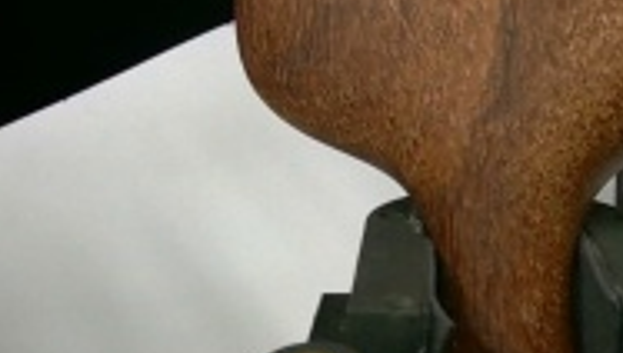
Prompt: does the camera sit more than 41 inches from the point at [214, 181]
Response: no

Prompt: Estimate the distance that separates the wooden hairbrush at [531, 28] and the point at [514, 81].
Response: 0.2 inches

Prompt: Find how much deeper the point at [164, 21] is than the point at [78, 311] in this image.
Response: 20.7 inches

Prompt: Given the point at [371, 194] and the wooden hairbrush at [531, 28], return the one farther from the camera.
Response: the point at [371, 194]

